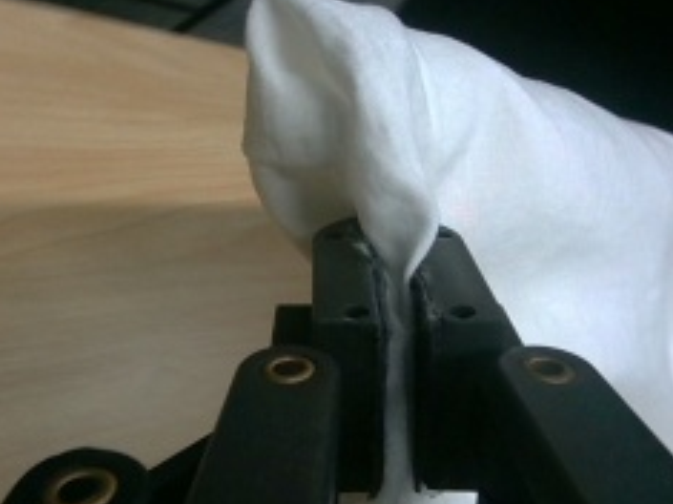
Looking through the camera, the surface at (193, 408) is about 9 in away.
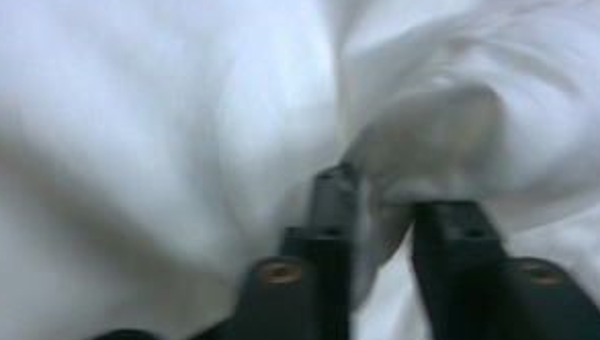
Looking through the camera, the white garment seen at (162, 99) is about 8 in away.
